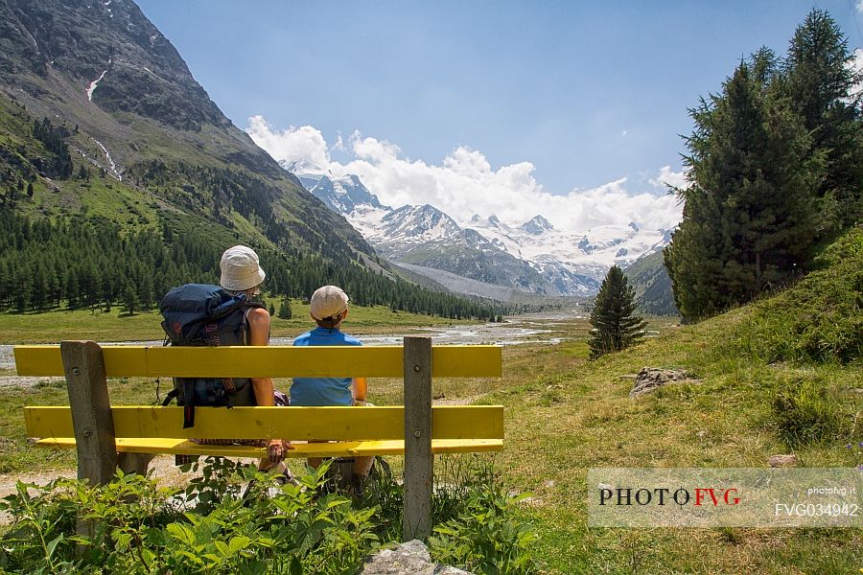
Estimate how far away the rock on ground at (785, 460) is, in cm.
493.0
